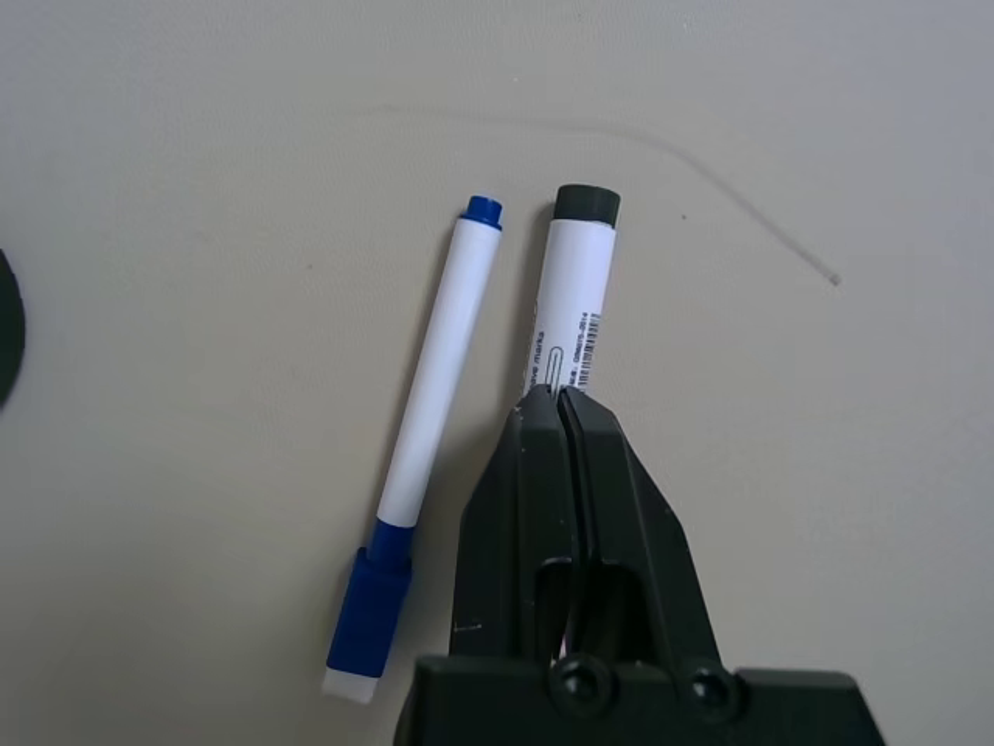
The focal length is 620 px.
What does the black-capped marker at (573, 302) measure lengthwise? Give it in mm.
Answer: close to 44 mm
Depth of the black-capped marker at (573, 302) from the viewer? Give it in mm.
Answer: Close to 128 mm.
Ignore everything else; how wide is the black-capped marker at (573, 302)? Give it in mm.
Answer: Just about 14 mm.
